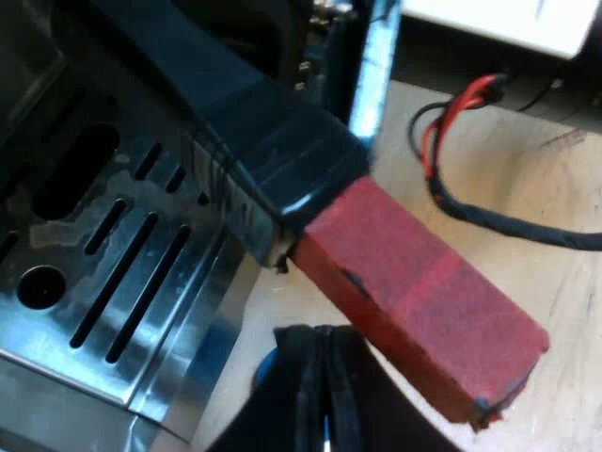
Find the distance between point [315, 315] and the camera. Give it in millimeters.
305 millimeters.
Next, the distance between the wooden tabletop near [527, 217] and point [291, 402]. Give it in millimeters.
303 millimeters.
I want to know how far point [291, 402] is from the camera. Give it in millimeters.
86 millimeters.
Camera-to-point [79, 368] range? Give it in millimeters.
221 millimeters.
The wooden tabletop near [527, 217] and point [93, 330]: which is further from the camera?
The wooden tabletop near [527, 217].
